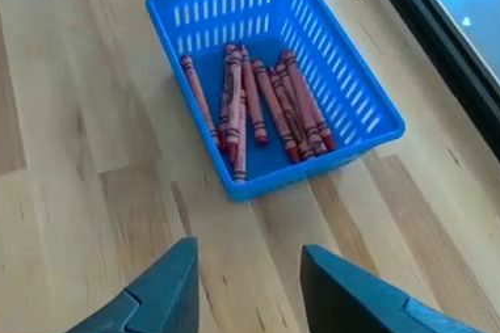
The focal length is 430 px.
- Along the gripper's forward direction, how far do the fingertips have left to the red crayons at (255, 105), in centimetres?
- 20.8 centimeters
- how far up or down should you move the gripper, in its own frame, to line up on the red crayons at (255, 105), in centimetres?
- up: 0.3 centimeters
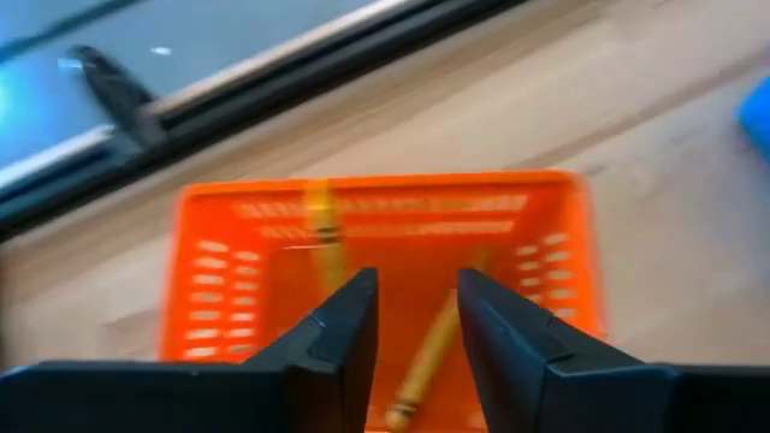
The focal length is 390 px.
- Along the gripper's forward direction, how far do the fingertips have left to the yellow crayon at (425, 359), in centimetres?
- 4.4 centimeters
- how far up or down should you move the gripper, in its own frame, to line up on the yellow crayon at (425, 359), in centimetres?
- down: 6.1 centimeters
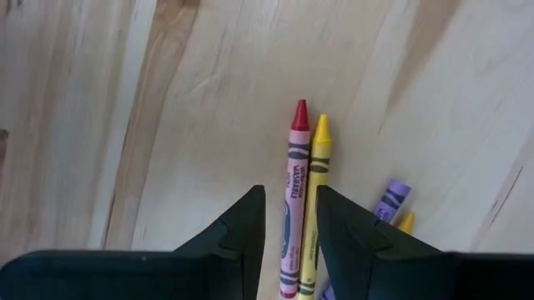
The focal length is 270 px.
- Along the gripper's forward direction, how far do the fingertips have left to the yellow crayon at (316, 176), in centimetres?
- 0.7 centimeters
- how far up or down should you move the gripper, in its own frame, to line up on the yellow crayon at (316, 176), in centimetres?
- up: 0.7 centimeters
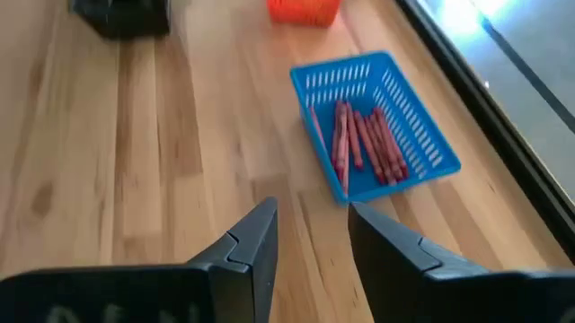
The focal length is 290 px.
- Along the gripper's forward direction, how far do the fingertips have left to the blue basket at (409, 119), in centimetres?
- 19.8 centimeters
